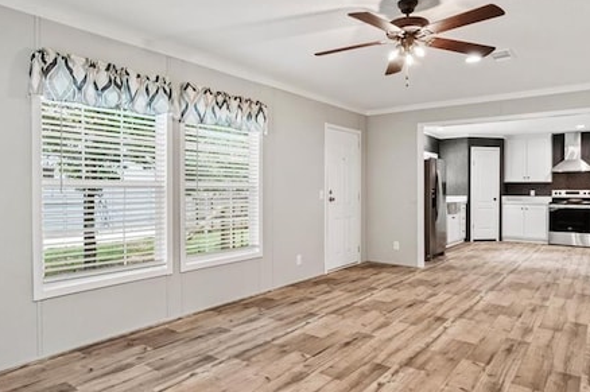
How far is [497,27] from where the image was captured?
3.24 meters

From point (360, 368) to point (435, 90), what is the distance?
3.78 meters

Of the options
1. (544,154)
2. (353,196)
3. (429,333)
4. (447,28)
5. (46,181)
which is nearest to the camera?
(447,28)

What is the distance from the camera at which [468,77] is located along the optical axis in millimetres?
4647

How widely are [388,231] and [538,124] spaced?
3.88 metres

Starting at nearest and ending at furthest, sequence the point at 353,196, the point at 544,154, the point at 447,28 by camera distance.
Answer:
1. the point at 447,28
2. the point at 353,196
3. the point at 544,154

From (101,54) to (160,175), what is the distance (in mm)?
1092

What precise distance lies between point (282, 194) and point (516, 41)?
2.86 metres

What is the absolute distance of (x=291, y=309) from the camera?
4.18m

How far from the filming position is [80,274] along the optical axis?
3.23 metres

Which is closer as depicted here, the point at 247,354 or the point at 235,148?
the point at 247,354

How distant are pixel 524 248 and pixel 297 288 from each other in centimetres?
553

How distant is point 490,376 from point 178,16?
3306 mm

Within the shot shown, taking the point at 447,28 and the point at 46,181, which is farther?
the point at 46,181

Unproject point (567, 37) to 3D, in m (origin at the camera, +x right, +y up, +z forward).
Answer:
(2.25, 1.32, 3.40)

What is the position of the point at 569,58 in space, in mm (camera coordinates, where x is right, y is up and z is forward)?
(2638, 1325, 3971)

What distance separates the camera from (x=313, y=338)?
11.1 feet

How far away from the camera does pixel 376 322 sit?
12.4ft

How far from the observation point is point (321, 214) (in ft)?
18.7

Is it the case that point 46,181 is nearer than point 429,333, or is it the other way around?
point 46,181

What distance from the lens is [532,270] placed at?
243 inches

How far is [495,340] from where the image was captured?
3.36 m

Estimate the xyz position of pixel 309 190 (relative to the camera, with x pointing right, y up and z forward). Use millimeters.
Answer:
(187, 75, 5457)
